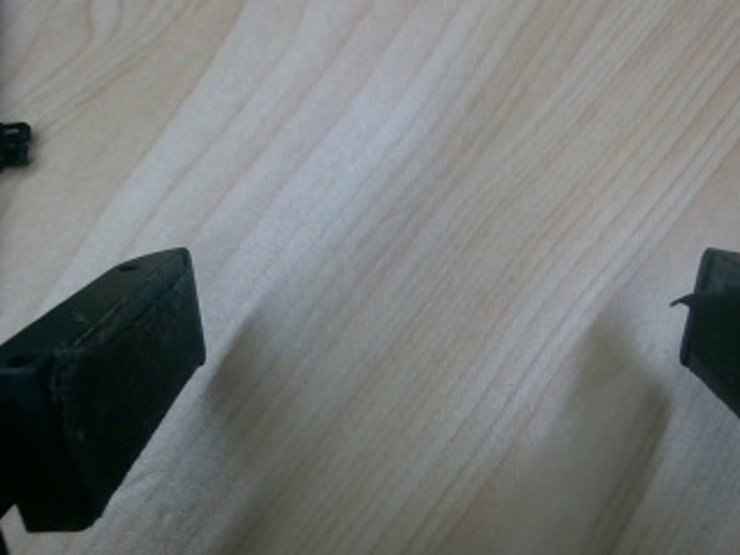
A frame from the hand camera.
Input: So how far away from us is the surface at 394,188 in this picture?
A) 21.1 centimetres B) 3.4 centimetres C) 11.5 centimetres D) 6.2 centimetres
Output: C
Input: I want to know how far the surface at 724,341 is from the camera.
A) 3.9 centimetres B) 28.2 centimetres C) 7.5 centimetres D) 14.6 centimetres
Output: C
Input: Which one is less deep in the scene, the surface at 660,89 or the surface at 526,521?
A) the surface at 660,89 B) the surface at 526,521
Output: B
